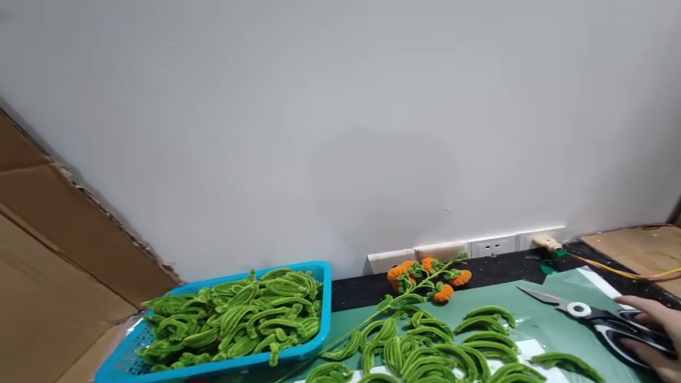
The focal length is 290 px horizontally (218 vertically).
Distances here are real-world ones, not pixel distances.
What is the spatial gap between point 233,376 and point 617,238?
65.7cm

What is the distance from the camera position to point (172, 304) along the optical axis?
448mm

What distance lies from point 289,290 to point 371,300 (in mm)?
134

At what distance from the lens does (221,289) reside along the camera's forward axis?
41.4 cm

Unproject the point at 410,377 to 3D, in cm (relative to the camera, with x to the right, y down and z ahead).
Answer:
(7.4, 26.5, 27.2)

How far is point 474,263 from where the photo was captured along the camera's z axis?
1.557 feet

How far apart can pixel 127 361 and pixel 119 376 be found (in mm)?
37

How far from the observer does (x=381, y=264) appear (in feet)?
1.62

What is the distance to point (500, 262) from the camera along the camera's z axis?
1.510ft

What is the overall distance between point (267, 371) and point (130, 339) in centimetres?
20.5

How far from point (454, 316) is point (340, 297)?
0.19 metres

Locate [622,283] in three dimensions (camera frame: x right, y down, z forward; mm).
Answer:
(396, 170, 343)

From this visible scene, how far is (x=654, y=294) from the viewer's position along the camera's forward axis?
317 mm

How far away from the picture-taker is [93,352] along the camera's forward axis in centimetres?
46.9

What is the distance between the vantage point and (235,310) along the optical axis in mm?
366

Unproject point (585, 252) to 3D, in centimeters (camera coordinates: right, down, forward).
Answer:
(41.2, 13.4, 43.0)

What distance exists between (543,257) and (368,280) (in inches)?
11.96

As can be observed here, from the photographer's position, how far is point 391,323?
0.36m
